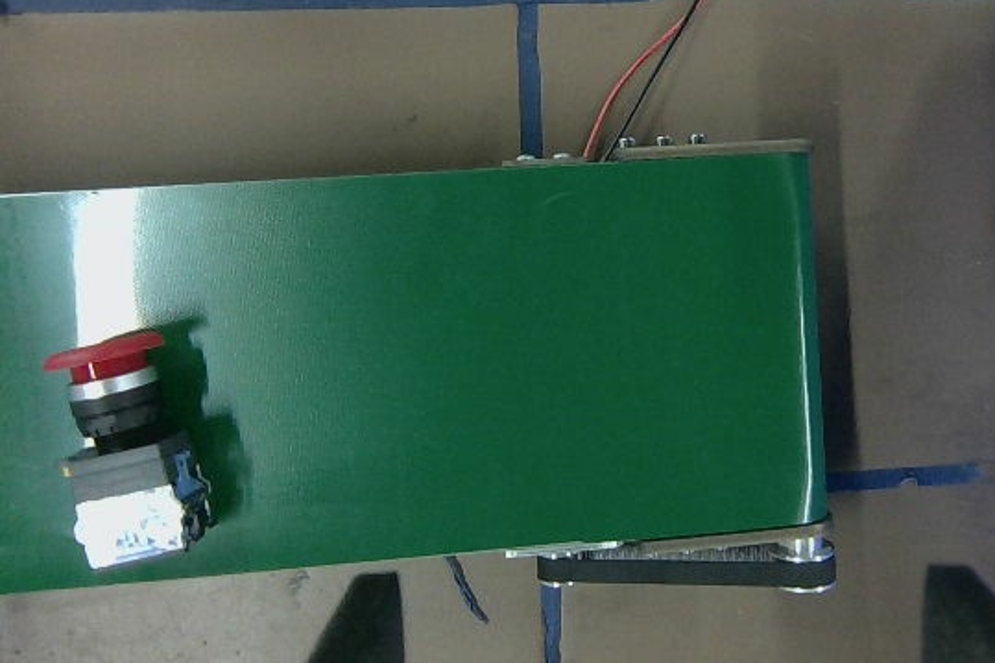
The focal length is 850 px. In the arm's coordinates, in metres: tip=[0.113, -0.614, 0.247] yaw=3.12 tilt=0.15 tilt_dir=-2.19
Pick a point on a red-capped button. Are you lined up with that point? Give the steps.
Red-capped button: at (117, 357)
Spot straight below the gripper: (590, 439)
Error right in the image ~ -0.173 m
Error up in the image ~ 0.038 m
Image right, in the arm's axes = (cos(yaw), sin(yaw)) = (cos(3.12), sin(3.12)) = (-1.000, 0.022)
Image up, in the arm's axes = (-sin(yaw), cos(yaw)) = (-0.022, -1.000)
Move = error right * image right + error up * image up = -0.173 * (-1.000, 0.022) + 0.038 * (-0.022, -1.000) = (0.172, -0.042) m
New position = tip + move = (0.113, -0.614) + (0.172, -0.042) = (0.285, -0.656) m
Distance to move = sqrt(0.172**2 + (-0.042)**2) = 0.177 m
Lined up (within 0.02 m)? 0.177 >= 0.02, so no
